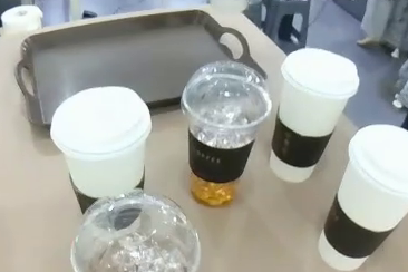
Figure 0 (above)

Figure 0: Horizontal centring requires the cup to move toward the left.
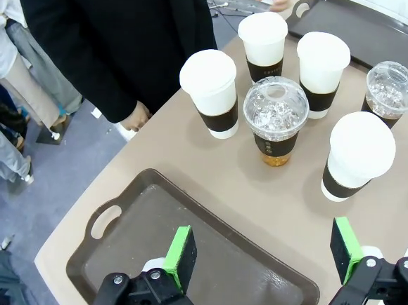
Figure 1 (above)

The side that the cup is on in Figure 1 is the right.
